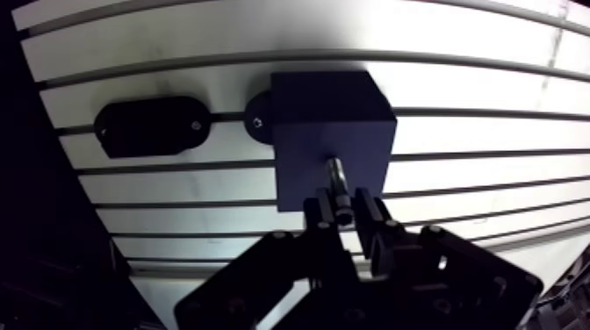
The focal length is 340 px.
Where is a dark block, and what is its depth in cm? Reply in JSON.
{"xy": [316, 114], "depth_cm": 19.7}
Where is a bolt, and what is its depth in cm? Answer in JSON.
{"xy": [336, 180], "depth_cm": 18.6}
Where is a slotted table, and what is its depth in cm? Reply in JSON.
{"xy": [483, 87], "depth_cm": 25.1}
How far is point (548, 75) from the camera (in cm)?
24.0
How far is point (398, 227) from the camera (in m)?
0.13
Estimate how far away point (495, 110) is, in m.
0.27
